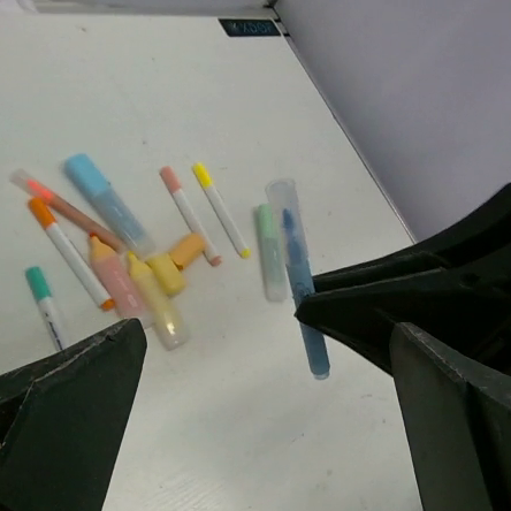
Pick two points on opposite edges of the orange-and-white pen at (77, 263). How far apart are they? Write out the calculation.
True size ≈ 12.3 cm
Edges: (32, 199), (109, 309)
Size in pixels = sqrt((109 - 32)^2 + (309 - 199)^2) = 134 px
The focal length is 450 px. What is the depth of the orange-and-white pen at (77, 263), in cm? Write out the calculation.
Distance = focal length * true size / size in pixels = 450 * 12.3 / 134 = 41.3 cm
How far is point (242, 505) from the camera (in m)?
0.413
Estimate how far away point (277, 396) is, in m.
0.473
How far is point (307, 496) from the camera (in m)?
0.449
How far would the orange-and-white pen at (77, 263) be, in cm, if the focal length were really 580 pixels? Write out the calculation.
Distance = focal length * true size / size in pixels = 580 * 12.3 / 134 = 53.2 cm
